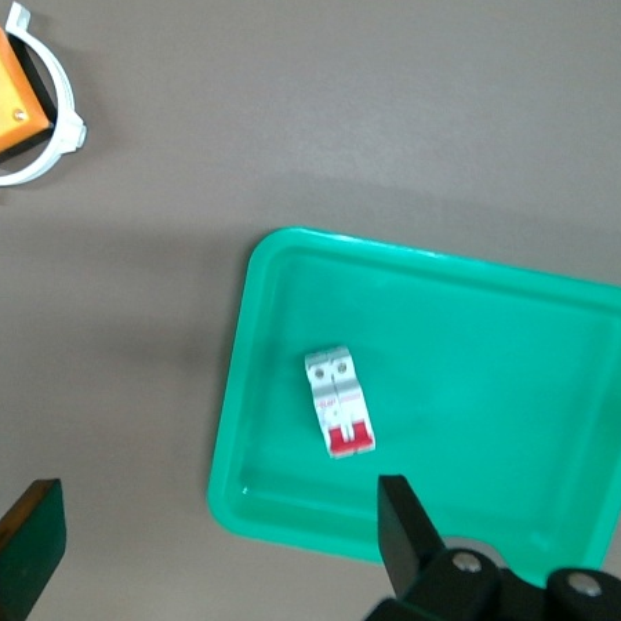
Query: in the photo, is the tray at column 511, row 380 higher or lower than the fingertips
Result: higher
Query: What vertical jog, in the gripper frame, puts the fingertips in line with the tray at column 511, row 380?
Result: down by 4.5 cm
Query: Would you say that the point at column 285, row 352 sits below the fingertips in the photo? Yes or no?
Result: no
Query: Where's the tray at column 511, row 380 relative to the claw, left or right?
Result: right
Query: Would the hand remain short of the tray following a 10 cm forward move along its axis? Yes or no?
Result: yes
